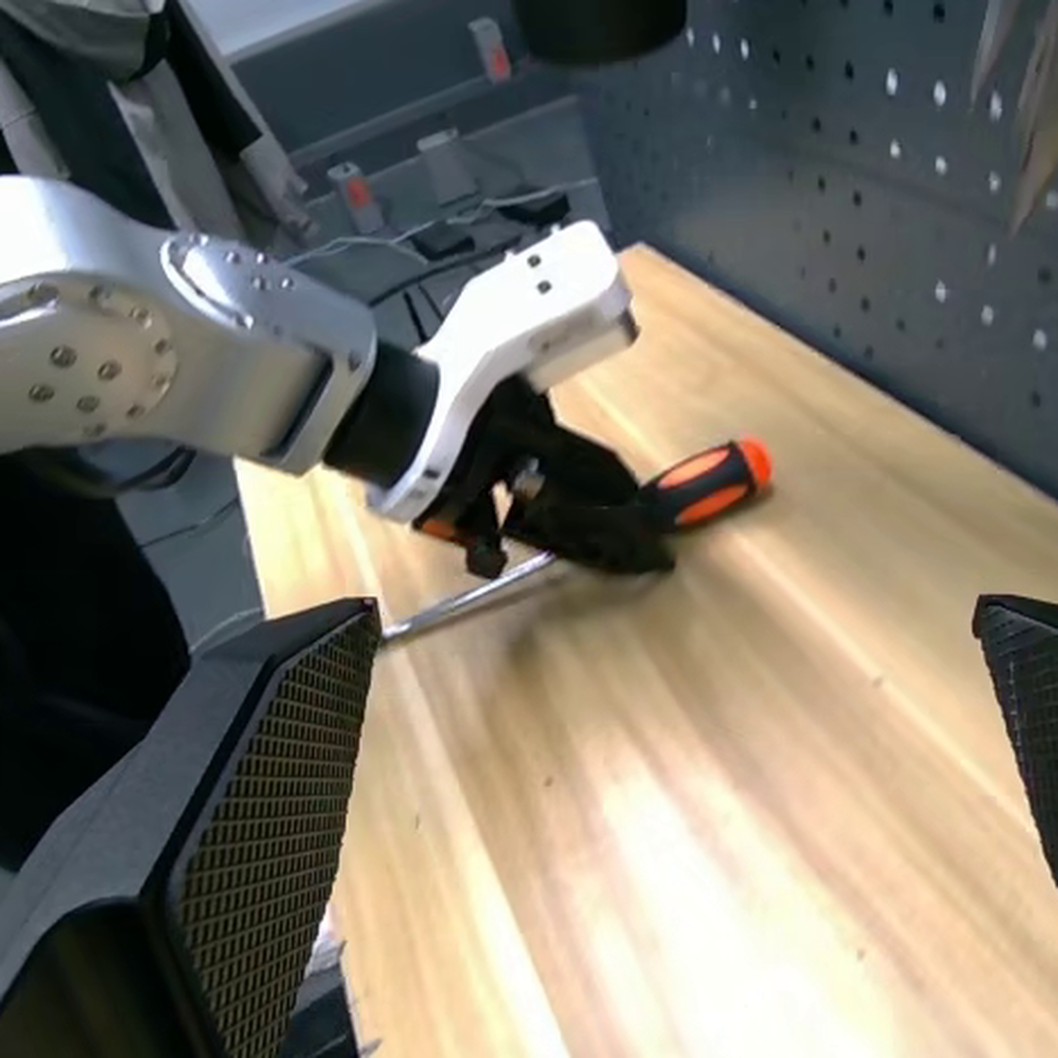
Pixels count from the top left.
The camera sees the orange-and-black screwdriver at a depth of 36.5 centimeters.
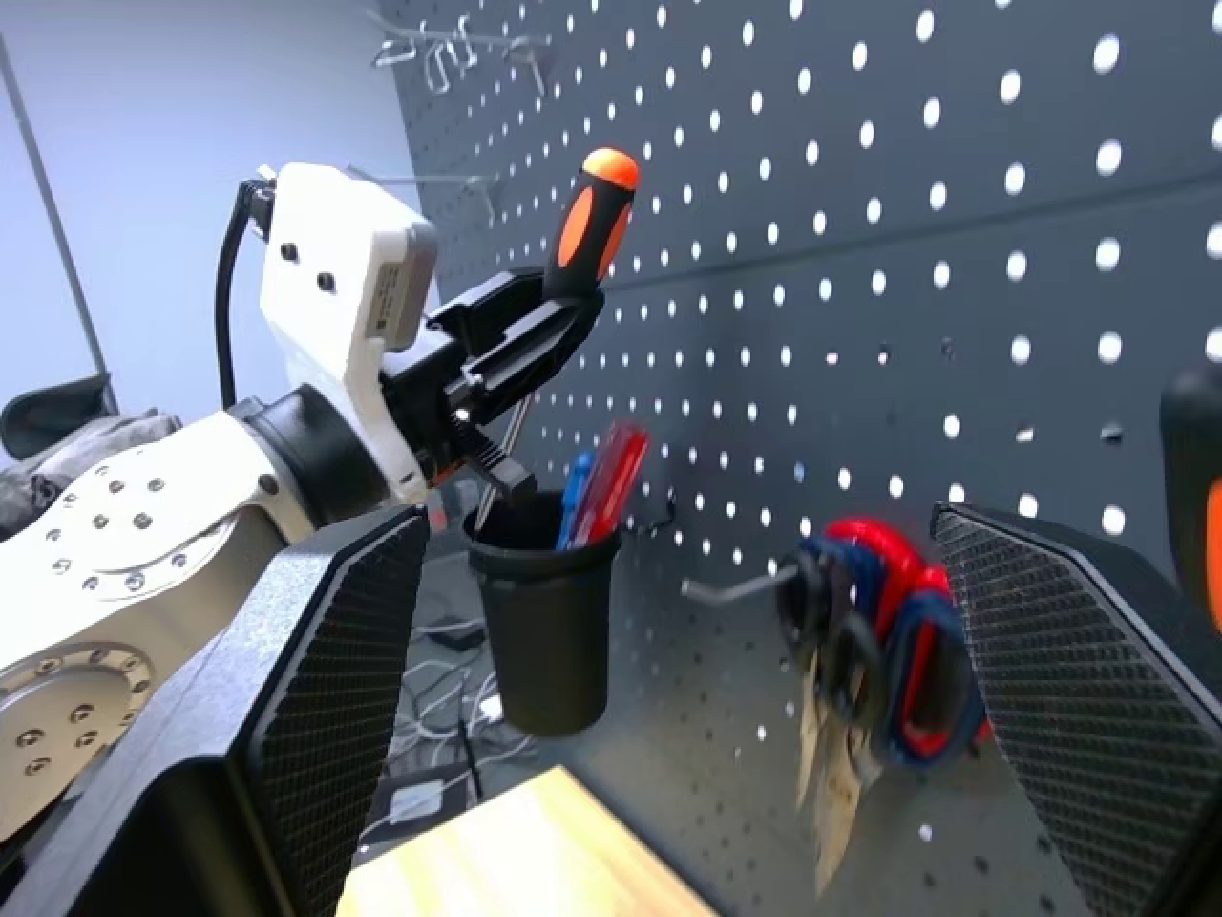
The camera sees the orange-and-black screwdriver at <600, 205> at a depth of 26.1 centimeters.
